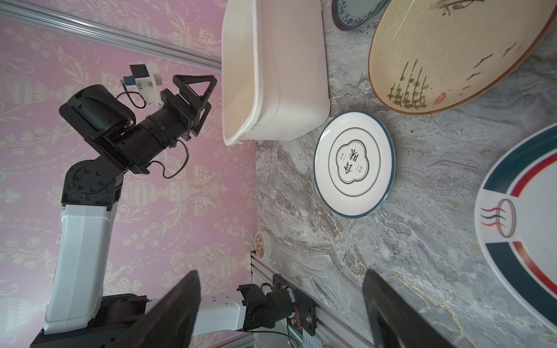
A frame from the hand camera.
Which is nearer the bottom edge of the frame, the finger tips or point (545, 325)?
Point (545, 325).
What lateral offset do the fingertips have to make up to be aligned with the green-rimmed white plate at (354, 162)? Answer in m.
0.135 metres to the right.
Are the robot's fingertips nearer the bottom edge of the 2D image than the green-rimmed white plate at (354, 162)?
Yep.
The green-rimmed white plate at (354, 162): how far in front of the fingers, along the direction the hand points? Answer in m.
~0.263 metres.
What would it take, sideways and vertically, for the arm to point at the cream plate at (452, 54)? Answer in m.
0.205 metres to the right, 0.100 metres up.
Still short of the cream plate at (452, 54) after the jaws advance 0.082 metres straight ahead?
Yep.
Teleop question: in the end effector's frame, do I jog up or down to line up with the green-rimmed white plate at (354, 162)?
Down.
